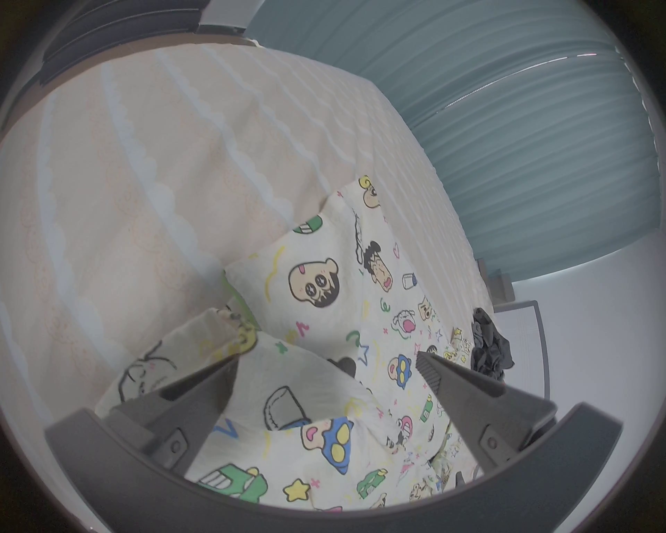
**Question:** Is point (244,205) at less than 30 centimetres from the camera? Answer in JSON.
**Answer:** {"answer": true}

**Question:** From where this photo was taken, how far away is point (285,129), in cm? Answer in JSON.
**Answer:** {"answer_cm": 18}

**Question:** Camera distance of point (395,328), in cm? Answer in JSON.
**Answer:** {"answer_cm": 21}

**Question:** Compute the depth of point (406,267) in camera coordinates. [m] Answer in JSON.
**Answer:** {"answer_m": 0.25}

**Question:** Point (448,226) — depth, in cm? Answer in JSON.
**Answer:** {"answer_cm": 62}

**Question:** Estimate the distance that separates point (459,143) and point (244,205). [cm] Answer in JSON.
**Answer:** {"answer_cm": 140}

